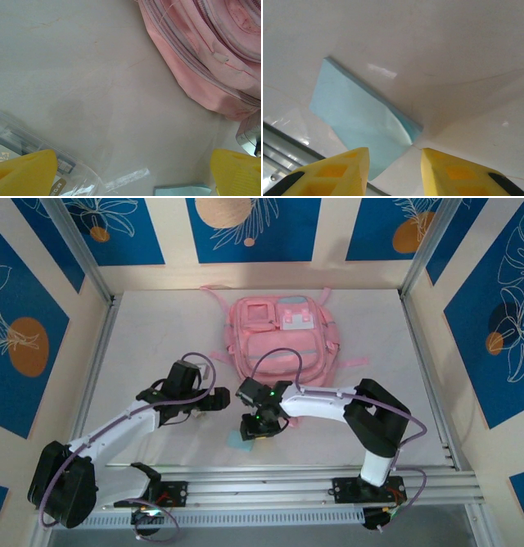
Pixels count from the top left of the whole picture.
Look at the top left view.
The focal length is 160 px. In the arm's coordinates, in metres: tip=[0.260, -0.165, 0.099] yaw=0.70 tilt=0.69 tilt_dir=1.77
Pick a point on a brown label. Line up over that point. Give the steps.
Brown label: pixel (58, 186)
Going straight down, the gripper lands at: (105, 139)
Gap right in the picture ≈ -0.044 m
Gap up in the picture ≈ -0.039 m
Picture right, in the arm's axes = (cos(yaw), sin(yaw)) = (cos(0.70), sin(0.70)) = (0.765, 0.644)
Picture up, in the arm's axes = (-sin(yaw), cos(yaw)) = (-0.644, 0.765)
Move = gap right × picture right + gap up × picture up = -0.044 × (0.765, 0.644) + (-0.039) × (-0.644, 0.765) = (-0.009, -0.058) m
Target = tip + move = (0.260, -0.165) + (-0.009, -0.058) = (0.251, -0.223) m
Distance to move = √((-0.009)² + (-0.058)²) = 0.059 m
Lined up before moving (within 0.02 m)? 0.059 ≥ 0.02, so no
